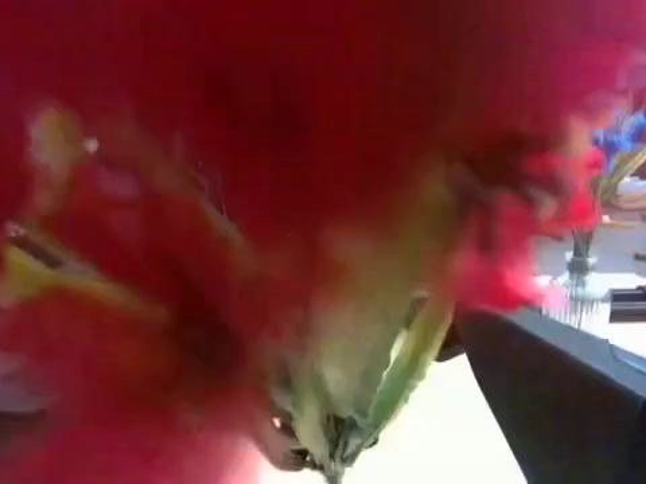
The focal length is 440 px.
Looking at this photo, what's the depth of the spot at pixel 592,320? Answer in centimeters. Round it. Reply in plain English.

From the viewpoint of this photo, the spot at pixel 592,320 is 48 cm away.

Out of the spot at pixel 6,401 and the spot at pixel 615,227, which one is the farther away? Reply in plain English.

Ranking the spot at pixel 6,401 and the spot at pixel 615,227 by depth, the farther comes out as the spot at pixel 615,227.

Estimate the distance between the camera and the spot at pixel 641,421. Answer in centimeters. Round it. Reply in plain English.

The camera is separated from the spot at pixel 641,421 by 6 cm.

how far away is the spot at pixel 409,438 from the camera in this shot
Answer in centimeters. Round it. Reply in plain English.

Looking through the camera, the spot at pixel 409,438 is about 39 cm away.

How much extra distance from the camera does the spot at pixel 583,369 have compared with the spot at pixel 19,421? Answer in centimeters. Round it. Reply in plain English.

The extra depth of the spot at pixel 583,369 over the spot at pixel 19,421 is 2 cm.

